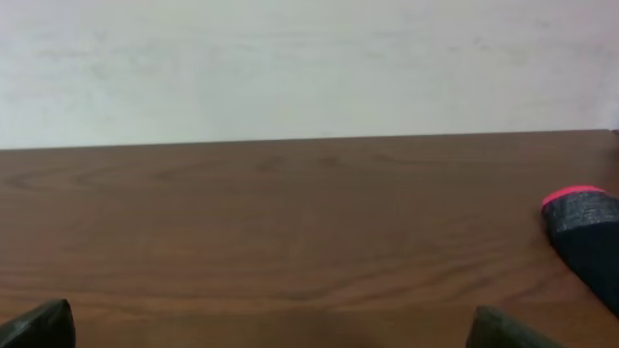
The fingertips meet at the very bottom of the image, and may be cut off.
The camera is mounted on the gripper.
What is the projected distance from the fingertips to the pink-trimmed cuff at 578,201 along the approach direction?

about 26.0 centimeters

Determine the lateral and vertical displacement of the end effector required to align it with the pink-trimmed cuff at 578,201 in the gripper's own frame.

right by 28.2 centimeters / down by 9.2 centimeters

